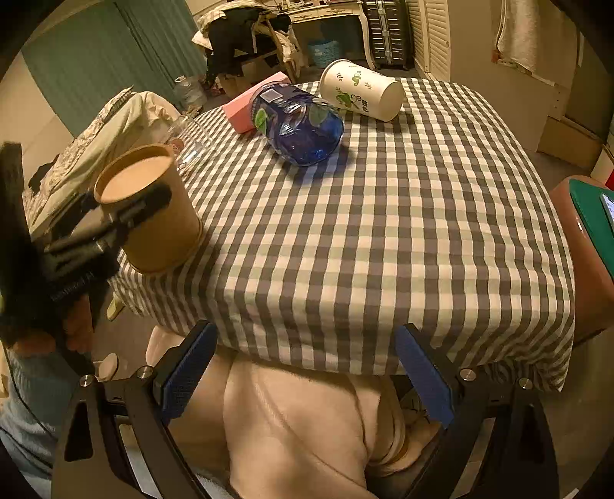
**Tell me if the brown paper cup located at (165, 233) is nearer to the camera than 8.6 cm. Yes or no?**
No

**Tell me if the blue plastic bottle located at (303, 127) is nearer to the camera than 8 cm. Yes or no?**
No

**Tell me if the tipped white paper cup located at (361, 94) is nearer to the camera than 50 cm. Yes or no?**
Yes

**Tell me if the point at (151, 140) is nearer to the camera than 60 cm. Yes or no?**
No

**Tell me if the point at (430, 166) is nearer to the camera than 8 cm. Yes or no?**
No

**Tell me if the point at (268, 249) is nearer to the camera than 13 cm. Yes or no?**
No

